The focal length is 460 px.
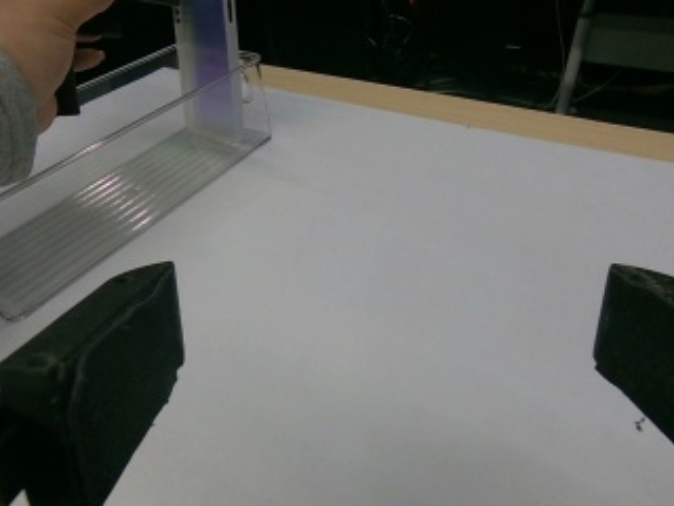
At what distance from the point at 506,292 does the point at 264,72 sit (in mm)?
455

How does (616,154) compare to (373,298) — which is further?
(616,154)

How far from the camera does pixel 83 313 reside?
0.067 m

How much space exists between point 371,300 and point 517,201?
0.135 meters

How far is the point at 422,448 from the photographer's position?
198 mm

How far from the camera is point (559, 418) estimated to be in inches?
7.95

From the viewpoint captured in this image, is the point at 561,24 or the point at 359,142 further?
the point at 561,24

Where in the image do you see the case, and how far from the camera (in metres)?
(207, 64), 0.381 metres

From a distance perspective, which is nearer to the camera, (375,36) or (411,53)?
(375,36)

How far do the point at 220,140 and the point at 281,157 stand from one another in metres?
0.061

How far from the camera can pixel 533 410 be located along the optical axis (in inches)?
8.12

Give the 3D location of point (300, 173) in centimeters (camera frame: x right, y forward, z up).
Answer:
(-2.9, 36.9, 6.3)

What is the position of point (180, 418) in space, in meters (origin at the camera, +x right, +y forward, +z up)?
(-0.075, 0.219, -0.079)

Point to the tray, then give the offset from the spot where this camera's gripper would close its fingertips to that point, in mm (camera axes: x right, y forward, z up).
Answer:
[91, 222], offset (-193, 231, 29)

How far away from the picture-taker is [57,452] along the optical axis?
56 millimetres

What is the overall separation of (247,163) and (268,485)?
26.6cm

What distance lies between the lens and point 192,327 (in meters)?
0.260

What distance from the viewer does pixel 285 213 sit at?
33.1 centimetres

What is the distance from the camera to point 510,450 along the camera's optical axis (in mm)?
194
